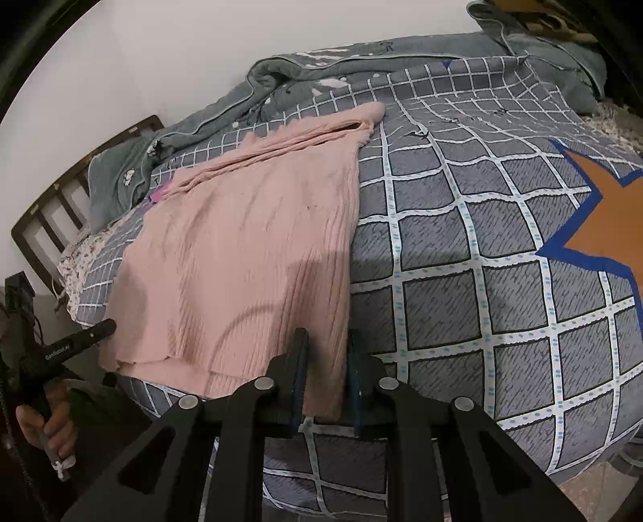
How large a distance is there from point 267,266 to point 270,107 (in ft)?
1.78

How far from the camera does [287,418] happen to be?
0.07m

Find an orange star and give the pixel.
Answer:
(602, 208)

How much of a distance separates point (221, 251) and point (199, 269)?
0.02 metres

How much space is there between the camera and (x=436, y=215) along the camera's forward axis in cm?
12.4

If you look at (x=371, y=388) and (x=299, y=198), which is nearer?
(x=371, y=388)

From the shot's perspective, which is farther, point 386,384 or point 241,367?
point 241,367

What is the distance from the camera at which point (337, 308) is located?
0.378 feet

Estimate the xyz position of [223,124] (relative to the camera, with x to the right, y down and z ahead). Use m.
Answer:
(-0.276, -0.401, 0.539)

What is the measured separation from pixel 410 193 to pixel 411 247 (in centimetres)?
4.2

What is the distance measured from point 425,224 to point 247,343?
11.6 cm

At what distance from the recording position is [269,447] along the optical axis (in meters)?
0.10

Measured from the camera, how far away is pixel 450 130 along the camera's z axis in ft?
0.59

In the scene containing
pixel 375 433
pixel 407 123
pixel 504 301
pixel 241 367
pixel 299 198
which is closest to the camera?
pixel 375 433

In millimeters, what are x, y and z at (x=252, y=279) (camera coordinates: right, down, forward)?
(-43, 4, 141)

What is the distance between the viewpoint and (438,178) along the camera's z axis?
0.456 feet

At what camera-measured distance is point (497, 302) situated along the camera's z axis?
93 millimetres

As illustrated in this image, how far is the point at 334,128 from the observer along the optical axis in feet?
0.91
